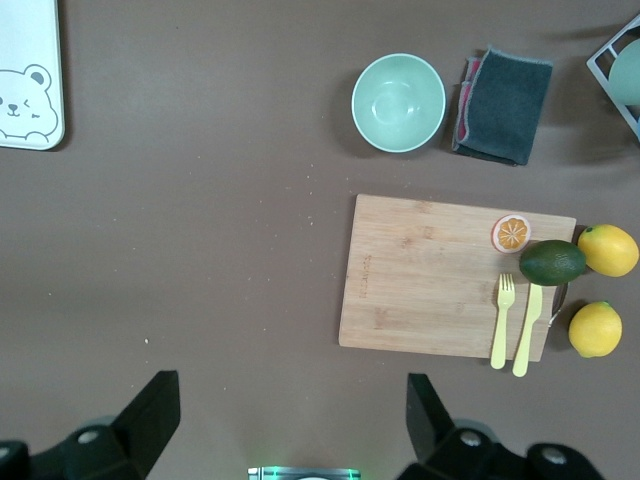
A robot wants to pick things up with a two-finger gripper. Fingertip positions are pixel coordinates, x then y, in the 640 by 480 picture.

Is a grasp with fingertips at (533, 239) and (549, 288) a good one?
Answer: Yes

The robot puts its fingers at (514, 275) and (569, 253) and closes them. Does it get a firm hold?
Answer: No

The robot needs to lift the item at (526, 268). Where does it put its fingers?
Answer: [[537, 235], [559, 287]]

